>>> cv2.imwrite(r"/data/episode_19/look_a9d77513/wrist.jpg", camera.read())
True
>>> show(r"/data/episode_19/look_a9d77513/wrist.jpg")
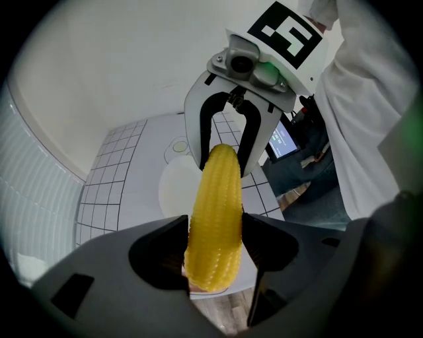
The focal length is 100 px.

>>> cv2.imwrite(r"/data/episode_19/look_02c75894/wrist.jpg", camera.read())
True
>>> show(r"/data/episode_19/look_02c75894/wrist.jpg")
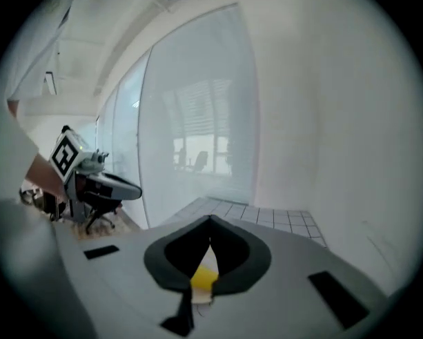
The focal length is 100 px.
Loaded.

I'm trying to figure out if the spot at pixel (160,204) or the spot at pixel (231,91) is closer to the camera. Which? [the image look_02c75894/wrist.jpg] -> spot at pixel (231,91)
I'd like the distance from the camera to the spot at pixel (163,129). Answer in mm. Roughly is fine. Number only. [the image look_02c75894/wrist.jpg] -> 718
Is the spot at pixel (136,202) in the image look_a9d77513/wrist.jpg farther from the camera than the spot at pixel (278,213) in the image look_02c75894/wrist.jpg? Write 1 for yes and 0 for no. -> 0
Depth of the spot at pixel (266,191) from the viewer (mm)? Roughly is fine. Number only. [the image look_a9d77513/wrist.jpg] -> 222
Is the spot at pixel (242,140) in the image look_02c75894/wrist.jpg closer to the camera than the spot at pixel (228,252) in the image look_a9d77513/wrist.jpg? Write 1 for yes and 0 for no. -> 0
